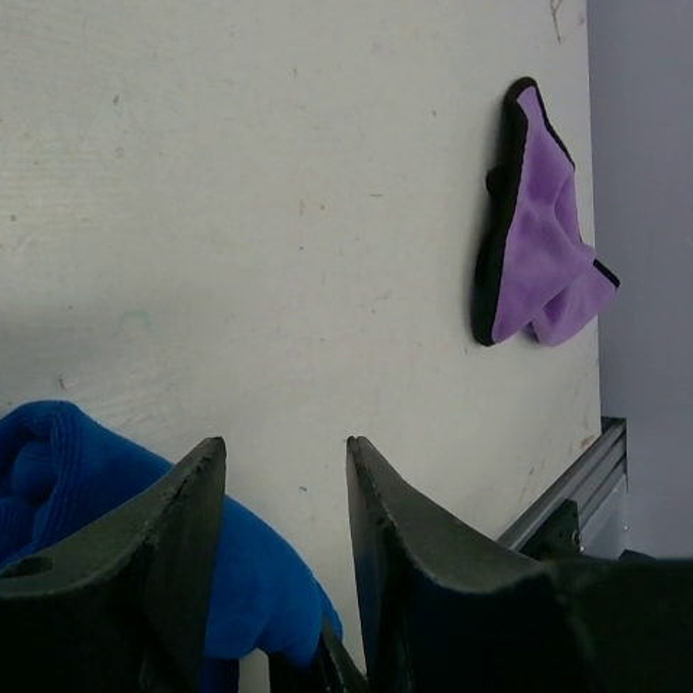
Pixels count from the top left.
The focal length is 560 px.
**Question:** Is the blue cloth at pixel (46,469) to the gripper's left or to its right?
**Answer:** left

